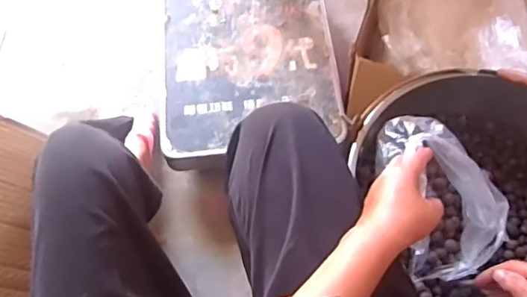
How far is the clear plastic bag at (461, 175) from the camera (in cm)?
61.1
